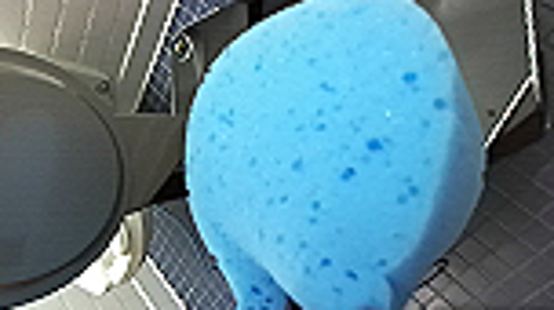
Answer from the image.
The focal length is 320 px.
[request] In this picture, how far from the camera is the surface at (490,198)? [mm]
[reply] 641 millimetres
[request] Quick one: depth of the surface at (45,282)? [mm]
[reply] 161 millimetres
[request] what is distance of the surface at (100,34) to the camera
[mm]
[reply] 1115 millimetres
